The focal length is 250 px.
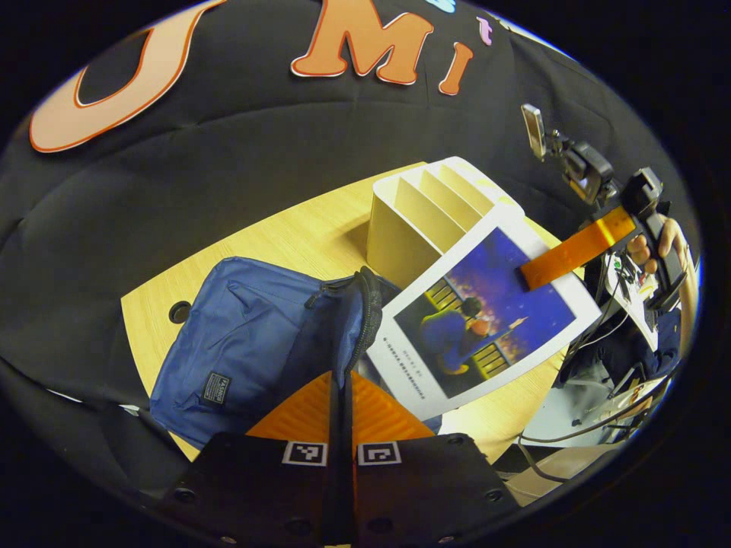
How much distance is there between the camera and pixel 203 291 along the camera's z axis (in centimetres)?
25.8

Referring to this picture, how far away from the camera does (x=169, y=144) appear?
225 mm

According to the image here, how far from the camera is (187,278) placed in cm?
40.3

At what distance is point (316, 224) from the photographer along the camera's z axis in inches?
21.63

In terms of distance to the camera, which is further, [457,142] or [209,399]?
[457,142]

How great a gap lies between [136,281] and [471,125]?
51.57 inches

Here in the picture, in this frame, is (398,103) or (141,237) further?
(398,103)

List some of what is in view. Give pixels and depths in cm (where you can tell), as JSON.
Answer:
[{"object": "white bookshelf", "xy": [426, 213], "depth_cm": 42.1}, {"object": "blue schoolbag", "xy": [251, 342], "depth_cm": 25.4}, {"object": "book", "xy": [483, 316]}]

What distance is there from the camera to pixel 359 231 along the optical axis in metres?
0.555

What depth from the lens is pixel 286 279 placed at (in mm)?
328

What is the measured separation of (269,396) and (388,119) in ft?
2.305

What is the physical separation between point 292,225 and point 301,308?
11.72 inches

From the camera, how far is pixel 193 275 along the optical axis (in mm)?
410

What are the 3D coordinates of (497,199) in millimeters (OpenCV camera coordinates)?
(319, -199, 494)

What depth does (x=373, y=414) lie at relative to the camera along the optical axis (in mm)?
94

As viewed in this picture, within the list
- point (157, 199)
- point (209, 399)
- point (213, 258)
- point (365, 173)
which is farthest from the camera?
point (365, 173)

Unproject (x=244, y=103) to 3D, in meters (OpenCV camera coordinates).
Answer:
(-0.176, -0.311, 0.259)

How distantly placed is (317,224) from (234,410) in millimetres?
464
